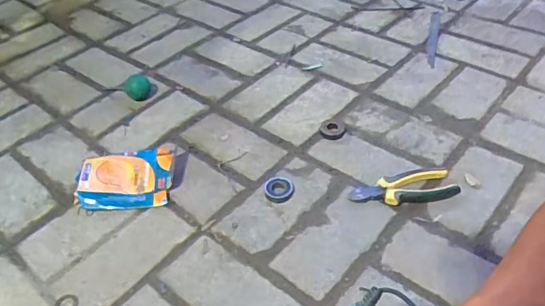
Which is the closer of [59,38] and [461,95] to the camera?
[461,95]

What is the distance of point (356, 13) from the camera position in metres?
1.102

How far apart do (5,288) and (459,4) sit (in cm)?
106.2

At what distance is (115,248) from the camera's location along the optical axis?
64.7 centimetres

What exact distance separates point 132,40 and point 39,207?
47.6 cm

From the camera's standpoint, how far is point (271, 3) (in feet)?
3.746

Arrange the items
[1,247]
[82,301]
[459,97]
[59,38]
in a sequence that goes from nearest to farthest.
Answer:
1. [82,301]
2. [1,247]
3. [459,97]
4. [59,38]

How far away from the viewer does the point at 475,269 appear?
0.589 m

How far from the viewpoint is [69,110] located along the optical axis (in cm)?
87.6

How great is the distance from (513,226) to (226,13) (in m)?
0.774

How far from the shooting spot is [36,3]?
1.217 m

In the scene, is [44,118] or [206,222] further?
[44,118]

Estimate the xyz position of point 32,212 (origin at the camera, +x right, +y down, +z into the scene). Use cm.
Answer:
(-35.9, 8.9, 70.0)

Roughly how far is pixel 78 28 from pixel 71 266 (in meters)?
0.687

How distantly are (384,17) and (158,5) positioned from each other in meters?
0.548

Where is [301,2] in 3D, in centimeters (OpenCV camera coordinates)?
(7.1, -36.5, 114.1)

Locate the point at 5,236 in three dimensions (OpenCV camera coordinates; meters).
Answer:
(-0.384, 0.120, 0.672)

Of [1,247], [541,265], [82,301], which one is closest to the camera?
[541,265]

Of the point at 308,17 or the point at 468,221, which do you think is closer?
the point at 468,221

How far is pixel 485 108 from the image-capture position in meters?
0.817

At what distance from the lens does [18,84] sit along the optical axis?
0.949 metres

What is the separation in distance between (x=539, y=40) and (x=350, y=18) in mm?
390

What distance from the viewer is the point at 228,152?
0.777 meters
